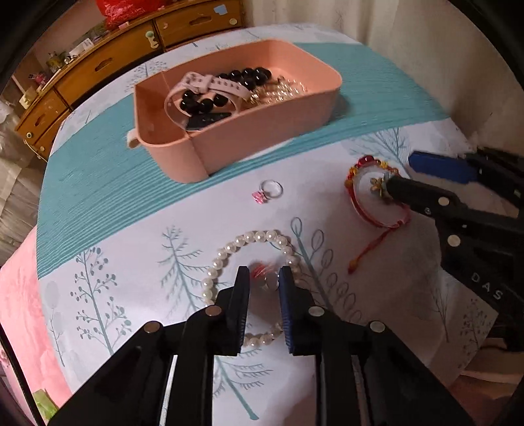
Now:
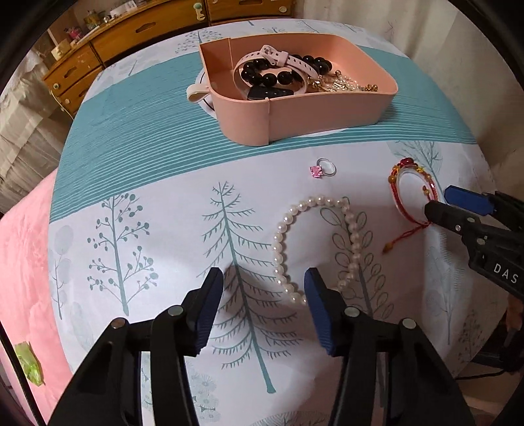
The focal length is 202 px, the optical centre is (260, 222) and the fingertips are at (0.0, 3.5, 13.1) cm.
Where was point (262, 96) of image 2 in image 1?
[197, 127]
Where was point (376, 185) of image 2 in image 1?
[332, 195]
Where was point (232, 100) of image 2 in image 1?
[156, 146]
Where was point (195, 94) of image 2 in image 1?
[133, 140]
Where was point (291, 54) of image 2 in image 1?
[221, 74]
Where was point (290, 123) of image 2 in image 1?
[225, 150]
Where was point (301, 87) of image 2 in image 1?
[237, 107]
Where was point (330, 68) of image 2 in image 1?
[269, 77]
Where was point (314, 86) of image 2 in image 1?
[252, 101]
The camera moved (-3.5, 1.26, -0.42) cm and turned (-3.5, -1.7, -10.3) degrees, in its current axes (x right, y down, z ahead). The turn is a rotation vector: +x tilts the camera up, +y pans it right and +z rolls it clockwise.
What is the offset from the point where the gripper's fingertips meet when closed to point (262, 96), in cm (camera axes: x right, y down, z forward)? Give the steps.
Match in image 1: (197, 127)
Lens distortion: too large to triangulate
Depth by eye ~ 16.4 cm
Right of the camera ~ 0.1 cm
Down from the camera ~ -11.8 cm
Offset = (right, down, depth) - fingertips = (0.1, -11.8, 16.4) - (0.0, 3.5, 13.1) = (0.1, -15.3, 3.3) cm
Between the fingers? no
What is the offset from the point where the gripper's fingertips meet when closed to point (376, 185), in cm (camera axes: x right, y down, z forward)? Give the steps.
Match in image 1: (332, 195)
Lens distortion: too large to triangulate
Depth by eye ~ 14.9 cm
Right of the camera ~ 9.8 cm
Down from the camera ~ -3.1 cm
Offset = (right, down, depth) - fingertips = (9.8, -3.1, 14.9) - (0.0, 3.5, 13.1) = (9.8, -6.6, 1.8) cm
Between the fingers? no
